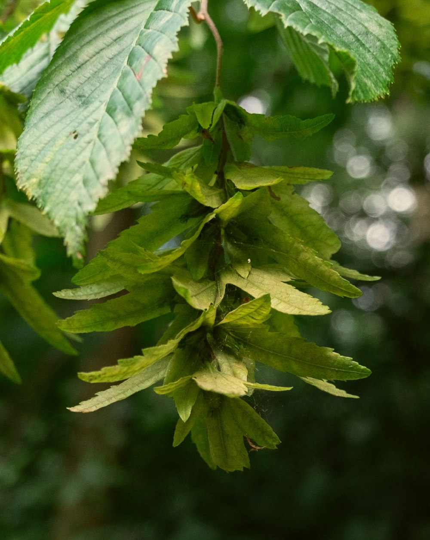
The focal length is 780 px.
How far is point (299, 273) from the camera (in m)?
0.191
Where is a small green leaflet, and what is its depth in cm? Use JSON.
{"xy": [296, 355], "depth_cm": 18.2}
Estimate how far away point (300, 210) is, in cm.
20.6
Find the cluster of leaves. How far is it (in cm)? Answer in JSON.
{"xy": [215, 278], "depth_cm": 19.6}
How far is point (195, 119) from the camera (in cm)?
20.2
